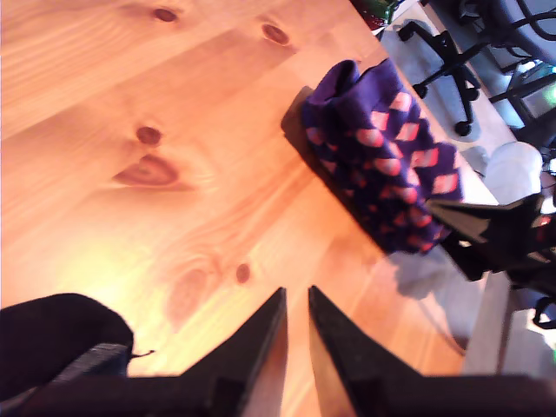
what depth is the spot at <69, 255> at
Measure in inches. 8.2
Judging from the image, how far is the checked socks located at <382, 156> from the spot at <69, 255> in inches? 8.6
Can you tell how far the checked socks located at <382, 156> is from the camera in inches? 11.7
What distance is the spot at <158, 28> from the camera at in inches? 11.4
